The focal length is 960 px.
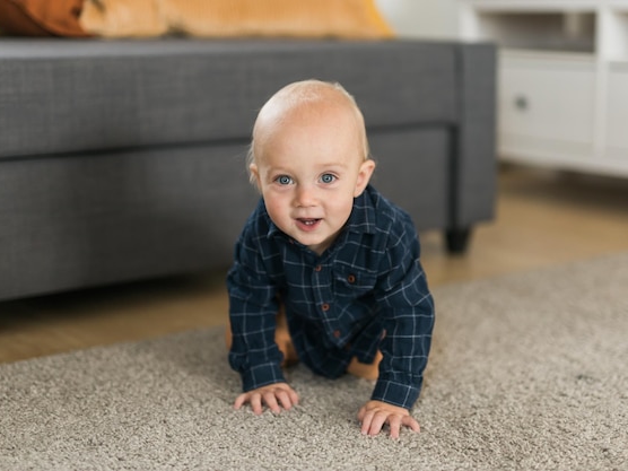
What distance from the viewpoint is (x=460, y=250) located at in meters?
1.98

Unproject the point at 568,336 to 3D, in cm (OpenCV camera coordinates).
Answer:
(38, 15, 143)

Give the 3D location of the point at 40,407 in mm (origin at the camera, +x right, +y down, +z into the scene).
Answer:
(-329, 206, 1151)

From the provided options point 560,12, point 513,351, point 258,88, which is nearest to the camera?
point 513,351

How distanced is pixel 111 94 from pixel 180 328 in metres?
0.38

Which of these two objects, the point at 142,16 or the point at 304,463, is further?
the point at 142,16

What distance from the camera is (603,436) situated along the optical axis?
41.7 inches

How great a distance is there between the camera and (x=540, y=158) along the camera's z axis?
8.20 feet

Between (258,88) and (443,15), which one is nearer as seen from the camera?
(258,88)

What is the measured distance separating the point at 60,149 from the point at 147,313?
312mm

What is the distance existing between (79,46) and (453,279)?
789 millimetres

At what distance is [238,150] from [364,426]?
68 cm

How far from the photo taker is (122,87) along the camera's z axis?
58.8 inches

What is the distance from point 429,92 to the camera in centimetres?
183

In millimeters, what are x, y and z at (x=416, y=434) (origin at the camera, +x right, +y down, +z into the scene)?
(115, 223, 1078)

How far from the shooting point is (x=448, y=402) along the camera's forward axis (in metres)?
1.17

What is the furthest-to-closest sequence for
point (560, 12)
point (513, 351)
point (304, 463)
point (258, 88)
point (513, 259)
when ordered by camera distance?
point (560, 12)
point (513, 259)
point (258, 88)
point (513, 351)
point (304, 463)

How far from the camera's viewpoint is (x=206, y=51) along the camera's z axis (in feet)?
5.21

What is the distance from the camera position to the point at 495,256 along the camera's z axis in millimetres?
1967

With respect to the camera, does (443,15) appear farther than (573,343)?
Yes

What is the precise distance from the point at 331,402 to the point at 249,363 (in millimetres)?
114

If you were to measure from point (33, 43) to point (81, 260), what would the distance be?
0.39 meters

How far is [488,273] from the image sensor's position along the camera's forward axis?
1.84 meters
